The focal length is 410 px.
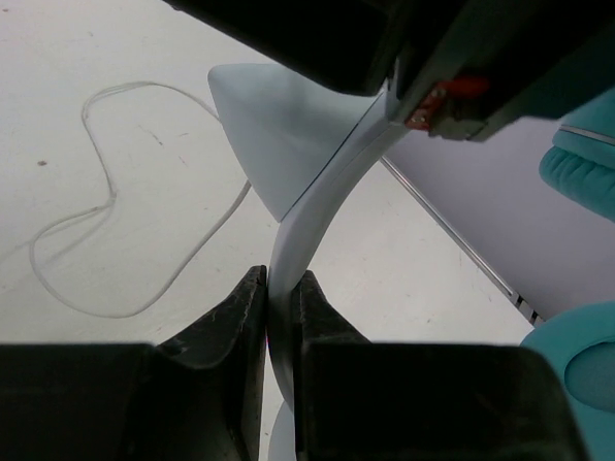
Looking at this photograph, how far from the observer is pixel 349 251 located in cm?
46.9

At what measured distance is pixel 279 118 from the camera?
11.4 cm

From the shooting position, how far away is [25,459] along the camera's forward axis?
2.8cm

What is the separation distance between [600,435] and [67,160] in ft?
1.359

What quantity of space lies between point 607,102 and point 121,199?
1.175ft

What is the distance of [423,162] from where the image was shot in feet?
2.059

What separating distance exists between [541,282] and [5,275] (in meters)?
0.645

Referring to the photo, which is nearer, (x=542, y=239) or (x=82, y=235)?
(x=82, y=235)

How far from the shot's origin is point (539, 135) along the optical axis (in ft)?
1.716

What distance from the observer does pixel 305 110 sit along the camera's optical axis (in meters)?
0.114

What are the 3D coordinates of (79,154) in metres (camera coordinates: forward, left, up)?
(0.371, 0.212, 0.071)

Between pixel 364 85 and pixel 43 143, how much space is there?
15.04 inches

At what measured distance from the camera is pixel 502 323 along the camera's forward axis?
52.9 centimetres

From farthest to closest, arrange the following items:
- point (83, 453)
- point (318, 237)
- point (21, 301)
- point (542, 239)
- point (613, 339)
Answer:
1. point (542, 239)
2. point (21, 301)
3. point (613, 339)
4. point (318, 237)
5. point (83, 453)

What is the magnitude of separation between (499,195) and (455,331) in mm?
221

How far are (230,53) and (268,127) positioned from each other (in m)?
0.509

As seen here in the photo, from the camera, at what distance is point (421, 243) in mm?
537

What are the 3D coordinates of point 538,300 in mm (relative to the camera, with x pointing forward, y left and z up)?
(612, -347, -106)

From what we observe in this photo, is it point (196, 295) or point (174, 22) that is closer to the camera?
point (196, 295)

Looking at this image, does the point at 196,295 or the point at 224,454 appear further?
the point at 196,295

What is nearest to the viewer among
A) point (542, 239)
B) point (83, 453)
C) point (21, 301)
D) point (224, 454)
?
point (83, 453)

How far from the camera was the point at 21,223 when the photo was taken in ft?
1.027

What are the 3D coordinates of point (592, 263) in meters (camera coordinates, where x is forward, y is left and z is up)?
(0.550, -0.385, -0.045)
